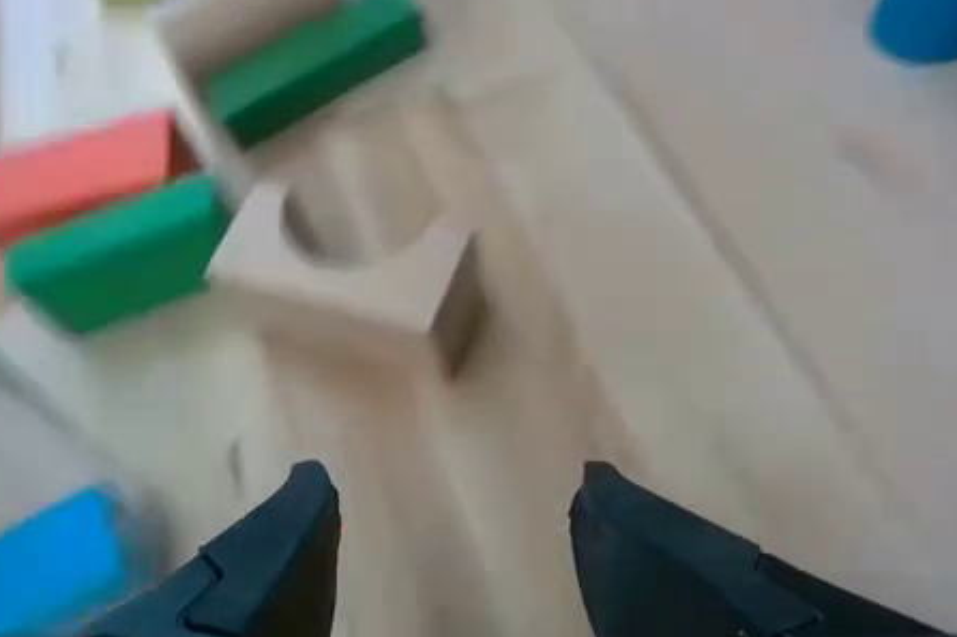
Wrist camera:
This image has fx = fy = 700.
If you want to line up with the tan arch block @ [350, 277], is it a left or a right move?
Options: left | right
left
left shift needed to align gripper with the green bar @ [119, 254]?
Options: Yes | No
Yes
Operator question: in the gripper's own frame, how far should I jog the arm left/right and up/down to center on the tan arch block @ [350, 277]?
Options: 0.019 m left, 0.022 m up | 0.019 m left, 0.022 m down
0.019 m left, 0.022 m up
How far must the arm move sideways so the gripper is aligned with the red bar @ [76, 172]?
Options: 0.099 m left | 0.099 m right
0.099 m left
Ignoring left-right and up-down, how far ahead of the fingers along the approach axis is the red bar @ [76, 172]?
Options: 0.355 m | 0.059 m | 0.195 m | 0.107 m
0.107 m
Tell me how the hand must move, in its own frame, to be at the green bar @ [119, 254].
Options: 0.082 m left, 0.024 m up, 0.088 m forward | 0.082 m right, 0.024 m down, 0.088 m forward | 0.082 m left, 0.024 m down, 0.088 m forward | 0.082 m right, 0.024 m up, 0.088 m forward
0.082 m left, 0.024 m up, 0.088 m forward
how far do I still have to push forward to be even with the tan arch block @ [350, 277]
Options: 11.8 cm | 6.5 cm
6.5 cm
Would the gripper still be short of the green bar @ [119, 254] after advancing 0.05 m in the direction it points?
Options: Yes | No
Yes
